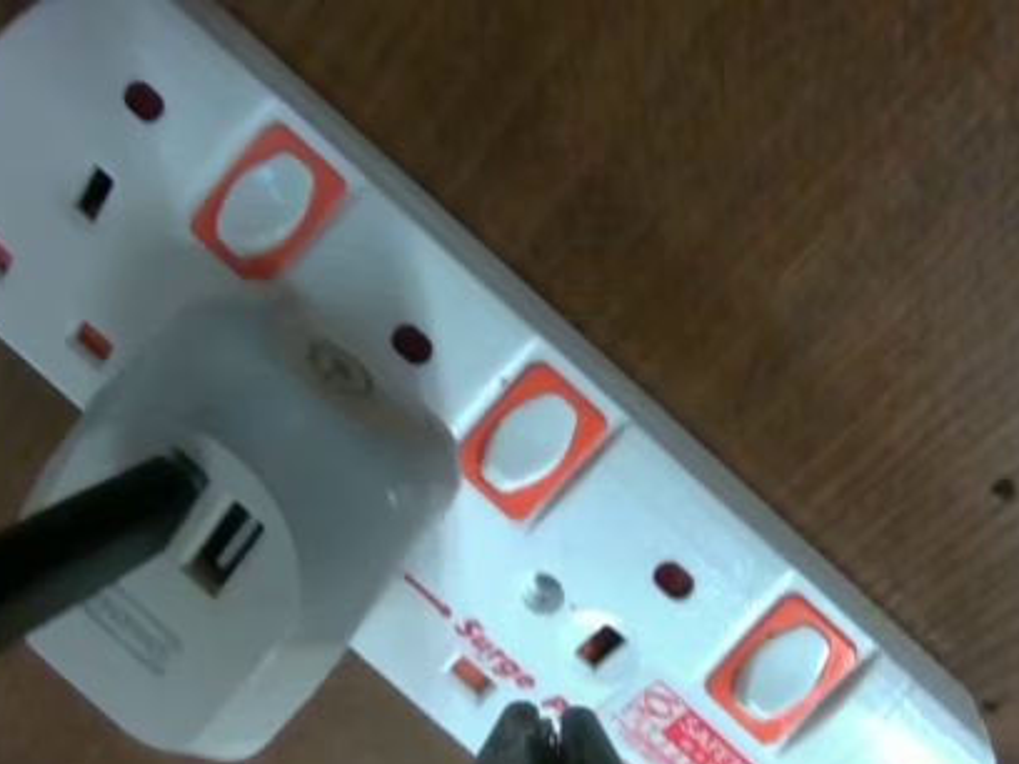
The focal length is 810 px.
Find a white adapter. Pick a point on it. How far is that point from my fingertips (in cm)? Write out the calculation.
Where the fingertips would meet: pixel (555, 744), depth ≈ 9.5 cm
White adapter: pixel (206, 645), depth ≈ 10.9 cm
Ahead = object depth − fingertip depth = 10.9 − 9.5 = 1.4 cm
Right of the fingertips ≈ -4.7 cm
Down from the fingertips ≈ -0.8 cm
Total distance = √(ahead² + right² + down²) = √(1.4² + (-4.7)² + (-0.8)²) = 5.0 cm
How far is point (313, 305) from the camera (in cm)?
12.9
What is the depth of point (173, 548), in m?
0.104
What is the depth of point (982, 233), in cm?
12.7
